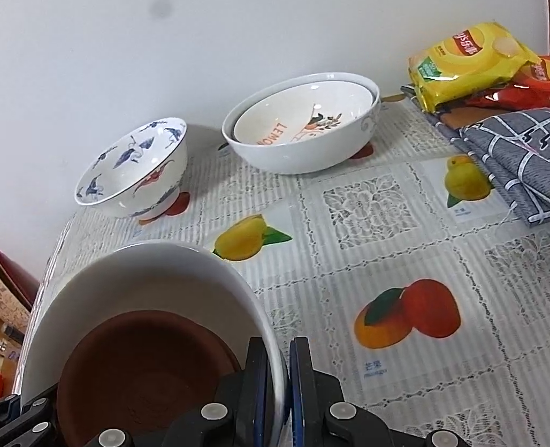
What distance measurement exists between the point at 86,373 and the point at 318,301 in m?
0.192

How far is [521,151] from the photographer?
0.234 m

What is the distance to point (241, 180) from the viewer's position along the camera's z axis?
418mm

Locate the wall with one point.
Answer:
(160, 9)

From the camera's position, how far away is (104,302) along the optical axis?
138 mm

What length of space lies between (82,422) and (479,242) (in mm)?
304

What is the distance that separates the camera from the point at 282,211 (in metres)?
0.338

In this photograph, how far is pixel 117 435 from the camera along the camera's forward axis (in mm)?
61

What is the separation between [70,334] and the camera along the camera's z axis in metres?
0.128

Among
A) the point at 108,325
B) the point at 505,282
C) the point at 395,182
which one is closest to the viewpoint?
the point at 108,325

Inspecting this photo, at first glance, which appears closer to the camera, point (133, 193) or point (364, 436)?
point (364, 436)

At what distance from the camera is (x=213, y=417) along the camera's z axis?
0.070 metres

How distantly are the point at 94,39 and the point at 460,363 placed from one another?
57.2 centimetres

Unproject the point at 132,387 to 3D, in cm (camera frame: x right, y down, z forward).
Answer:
(-5.8, 6.5, 11.2)

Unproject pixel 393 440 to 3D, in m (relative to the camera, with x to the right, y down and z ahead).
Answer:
(0.029, 0.052, 0.064)

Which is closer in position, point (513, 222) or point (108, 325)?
point (108, 325)

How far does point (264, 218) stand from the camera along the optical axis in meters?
0.339
